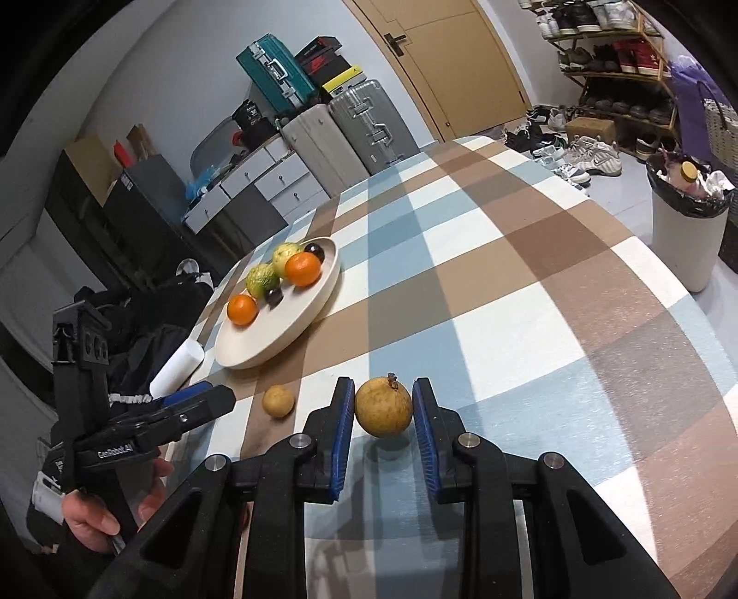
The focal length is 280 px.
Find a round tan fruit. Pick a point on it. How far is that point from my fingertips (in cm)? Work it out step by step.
Where the fingertips would meet: pixel (384, 397), depth ≈ 12.9 cm
Round tan fruit: pixel (382, 406), depth ≈ 12.2 cm
Ahead = object depth - fingertip depth = 12.2 - 12.9 = -0.7 cm
Right of the fingertips ≈ -0.1 cm
Down from the fingertips ≈ 0.2 cm
Distance = sqrt(ahead^2 + right^2 + down^2) = sqrt((-0.7)^2 + (-0.1)^2 + 0.2^2) = 0.7 cm
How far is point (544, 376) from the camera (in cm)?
13.4
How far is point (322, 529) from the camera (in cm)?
13.4
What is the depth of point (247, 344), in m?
0.329
